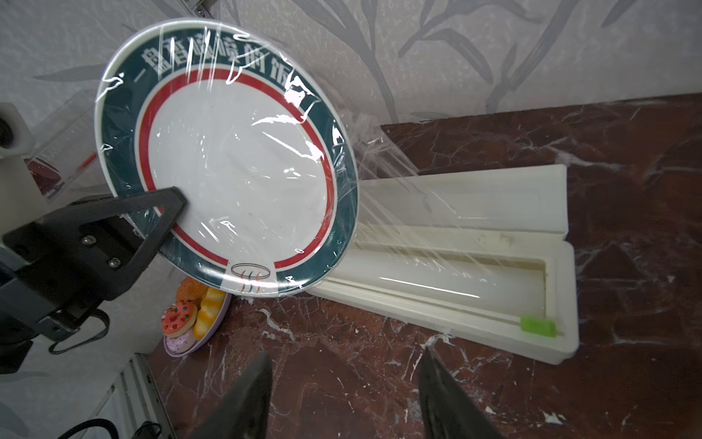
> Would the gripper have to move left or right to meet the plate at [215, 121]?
Left
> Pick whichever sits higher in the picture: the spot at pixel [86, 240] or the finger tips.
The spot at pixel [86, 240]
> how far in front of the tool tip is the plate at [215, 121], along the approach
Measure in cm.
Approx. 10.2 cm
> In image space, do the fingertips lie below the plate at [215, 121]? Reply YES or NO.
YES
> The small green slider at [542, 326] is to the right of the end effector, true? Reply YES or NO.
YES
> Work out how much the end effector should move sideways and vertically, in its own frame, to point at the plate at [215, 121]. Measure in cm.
8.2 cm to the left / 7.1 cm up
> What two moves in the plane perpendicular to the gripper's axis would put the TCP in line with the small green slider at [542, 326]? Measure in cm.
16.4 cm to the right / 7.7 cm down
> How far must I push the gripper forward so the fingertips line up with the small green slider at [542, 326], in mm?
Approx. 85 mm
